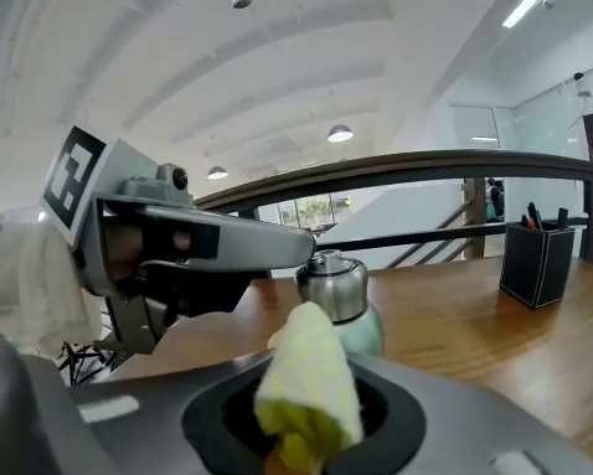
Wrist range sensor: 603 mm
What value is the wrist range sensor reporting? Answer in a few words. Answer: 603 mm
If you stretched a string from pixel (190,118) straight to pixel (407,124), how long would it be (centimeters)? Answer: about 496 centimeters
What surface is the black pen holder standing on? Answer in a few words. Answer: A brown wooden tabletop
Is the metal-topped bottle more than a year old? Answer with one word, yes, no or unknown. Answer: Unknown
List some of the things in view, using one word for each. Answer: Bottle, cloth, pens, lamps, railing
